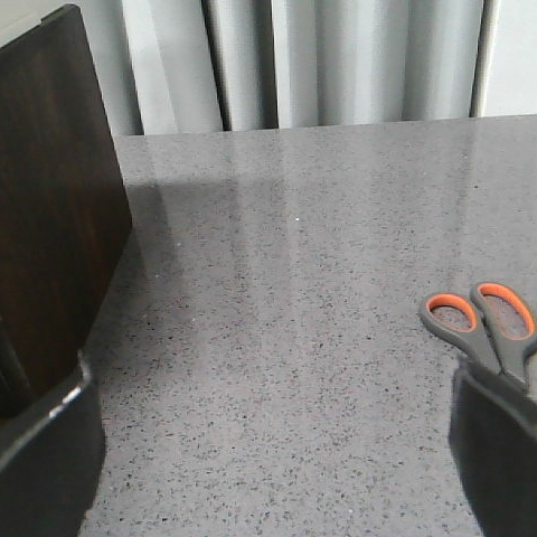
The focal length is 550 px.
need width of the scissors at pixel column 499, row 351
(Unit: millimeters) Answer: 76 mm, roughly.
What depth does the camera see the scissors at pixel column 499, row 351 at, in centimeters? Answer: Its depth is about 36.3 cm.
